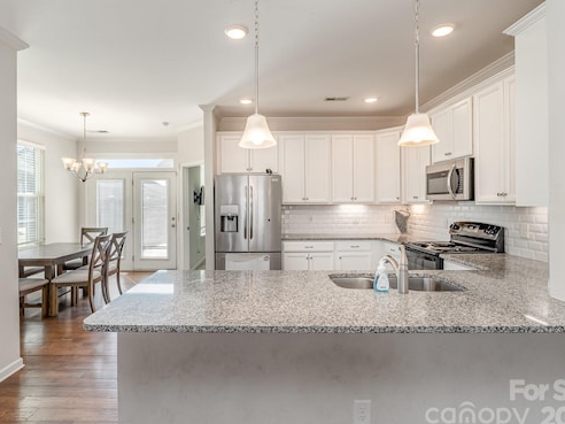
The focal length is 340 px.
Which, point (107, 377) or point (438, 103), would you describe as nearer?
point (107, 377)

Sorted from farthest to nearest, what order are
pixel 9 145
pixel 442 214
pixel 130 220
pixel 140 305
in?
1. pixel 130 220
2. pixel 442 214
3. pixel 9 145
4. pixel 140 305

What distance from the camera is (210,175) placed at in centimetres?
435

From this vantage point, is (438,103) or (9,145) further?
(438,103)

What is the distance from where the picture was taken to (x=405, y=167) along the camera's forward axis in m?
4.46

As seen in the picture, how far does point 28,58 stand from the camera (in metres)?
2.85

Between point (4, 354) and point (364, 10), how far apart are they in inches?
142

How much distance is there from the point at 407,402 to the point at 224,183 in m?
3.20

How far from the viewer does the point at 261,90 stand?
3.83m

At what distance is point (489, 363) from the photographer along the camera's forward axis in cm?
163

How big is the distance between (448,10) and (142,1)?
2.02m

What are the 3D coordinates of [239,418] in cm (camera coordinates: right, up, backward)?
(-20, -93, -158)

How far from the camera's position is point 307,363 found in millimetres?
1590

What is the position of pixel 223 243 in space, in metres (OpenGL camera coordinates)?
(-0.75, -0.38, -4.29)

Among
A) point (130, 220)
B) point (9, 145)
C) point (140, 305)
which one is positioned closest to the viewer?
point (140, 305)

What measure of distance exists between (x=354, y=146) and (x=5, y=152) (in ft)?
12.6

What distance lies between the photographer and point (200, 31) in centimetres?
252

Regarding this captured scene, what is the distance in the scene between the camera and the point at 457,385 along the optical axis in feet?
5.33

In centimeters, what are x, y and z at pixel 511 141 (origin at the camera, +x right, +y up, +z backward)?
(165, 51, -261)

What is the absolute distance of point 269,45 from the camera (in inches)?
109

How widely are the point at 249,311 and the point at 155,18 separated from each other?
83.7 inches

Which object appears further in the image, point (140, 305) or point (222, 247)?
point (222, 247)

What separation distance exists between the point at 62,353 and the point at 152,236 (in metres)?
3.73
